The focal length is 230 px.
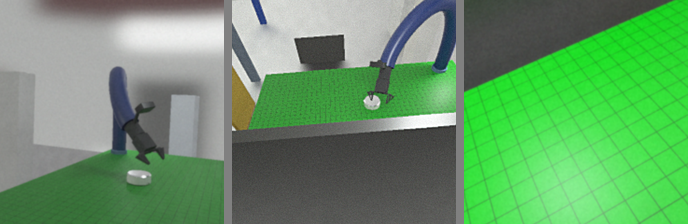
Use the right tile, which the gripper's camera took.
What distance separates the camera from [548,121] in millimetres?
331

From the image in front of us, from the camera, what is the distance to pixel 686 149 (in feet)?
0.878

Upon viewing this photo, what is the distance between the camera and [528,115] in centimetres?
34.4

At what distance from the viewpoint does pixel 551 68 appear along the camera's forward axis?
1.313 ft

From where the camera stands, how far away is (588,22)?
58.7cm

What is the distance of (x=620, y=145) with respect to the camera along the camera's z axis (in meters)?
0.287

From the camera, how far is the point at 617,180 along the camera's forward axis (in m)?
0.260

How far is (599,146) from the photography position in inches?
11.46
